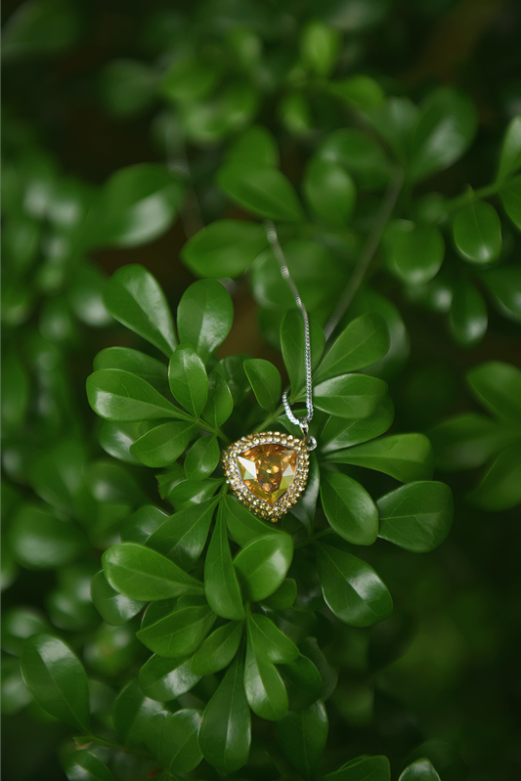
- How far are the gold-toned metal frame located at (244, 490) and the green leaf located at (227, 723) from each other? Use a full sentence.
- Taking depth into account, the gold-toned metal frame located at (244, 490) and the green leaf located at (227, 723) are 4.3 centimeters apart.
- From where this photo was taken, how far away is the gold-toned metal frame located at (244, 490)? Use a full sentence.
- In camera coordinates, the gold-toned metal frame located at (244, 490) has a depth of 13.8 centimeters.
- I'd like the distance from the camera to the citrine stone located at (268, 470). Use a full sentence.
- The camera's distance to the citrine stone located at (268, 470) comes out to 13.5 centimeters.
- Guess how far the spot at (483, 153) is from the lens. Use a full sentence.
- The camera's distance to the spot at (483, 153) comes out to 18.7 centimeters.
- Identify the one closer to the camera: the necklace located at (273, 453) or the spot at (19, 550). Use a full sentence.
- Depth-wise, of the necklace located at (273, 453) and the spot at (19, 550), the nearer is the necklace located at (273, 453).
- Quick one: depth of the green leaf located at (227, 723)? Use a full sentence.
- From the viewpoint of this photo, the green leaf located at (227, 723) is 12.3 centimeters away.
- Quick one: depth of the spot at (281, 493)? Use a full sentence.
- Relative to the camera, the spot at (281, 493) sits at a depth of 13.7 centimeters.
